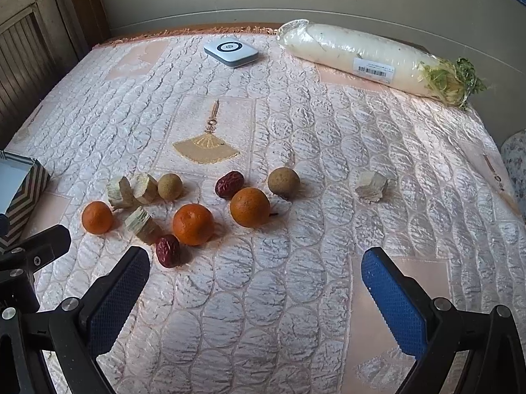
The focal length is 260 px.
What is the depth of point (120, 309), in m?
0.08
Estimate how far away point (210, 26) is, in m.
0.51
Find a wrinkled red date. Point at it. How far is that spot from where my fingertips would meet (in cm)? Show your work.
Where the fingertips would meet: pixel (252, 247), depth ≈ 12.9 cm
Wrinkled red date: pixel (168, 251), depth ≈ 18.7 cm
Forward = object depth − fingertip depth = 18.7 − 12.9 = 5.8 cm
Right of the fingertips ≈ -6.6 cm
Down from the fingertips ≈ 2.2 cm
Distance = √(forward² + right² + down²) = √(5.8² + (-6.6)² + 2.2²) = 9.1 cm
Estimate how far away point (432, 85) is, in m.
0.27
